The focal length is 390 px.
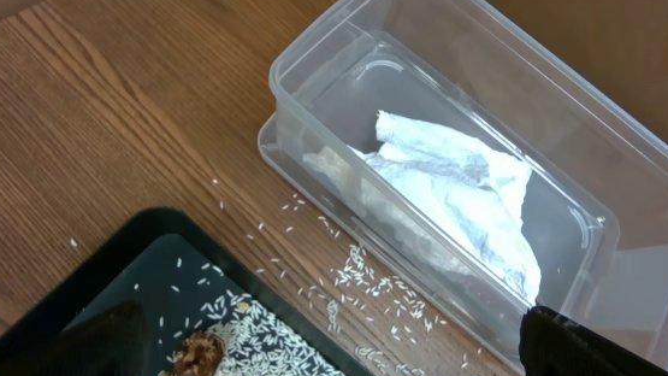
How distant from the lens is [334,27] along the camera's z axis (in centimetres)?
28.3

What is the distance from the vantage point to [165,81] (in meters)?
0.345

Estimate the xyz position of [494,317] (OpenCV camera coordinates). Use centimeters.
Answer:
(12.8, 10.3, 31.1)

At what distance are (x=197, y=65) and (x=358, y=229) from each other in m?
0.208

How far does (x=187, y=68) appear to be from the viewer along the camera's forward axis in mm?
354

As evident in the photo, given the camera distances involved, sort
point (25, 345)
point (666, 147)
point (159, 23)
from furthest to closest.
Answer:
point (159, 23) → point (666, 147) → point (25, 345)

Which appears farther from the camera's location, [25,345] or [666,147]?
[666,147]

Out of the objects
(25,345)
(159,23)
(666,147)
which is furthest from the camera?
(159,23)

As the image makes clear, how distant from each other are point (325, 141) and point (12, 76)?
0.277m

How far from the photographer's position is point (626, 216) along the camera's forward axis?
36.3 cm

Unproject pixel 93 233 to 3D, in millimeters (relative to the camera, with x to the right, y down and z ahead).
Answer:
(-180, 34, 293)

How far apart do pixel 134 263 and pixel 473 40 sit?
330mm

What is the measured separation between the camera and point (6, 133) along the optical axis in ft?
0.998

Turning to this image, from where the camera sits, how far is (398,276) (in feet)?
1.075

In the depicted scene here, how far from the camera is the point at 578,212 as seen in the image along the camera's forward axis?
385mm

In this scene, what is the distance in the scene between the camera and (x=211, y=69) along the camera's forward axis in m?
0.358

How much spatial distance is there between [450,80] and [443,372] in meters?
0.270

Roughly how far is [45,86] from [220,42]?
151 millimetres

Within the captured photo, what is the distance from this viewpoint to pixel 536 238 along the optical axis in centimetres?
36.8

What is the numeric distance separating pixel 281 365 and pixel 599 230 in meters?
0.326

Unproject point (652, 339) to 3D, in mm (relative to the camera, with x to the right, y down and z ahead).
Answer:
(214, 101, 258)

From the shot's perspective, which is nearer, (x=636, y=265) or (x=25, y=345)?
(x=25, y=345)
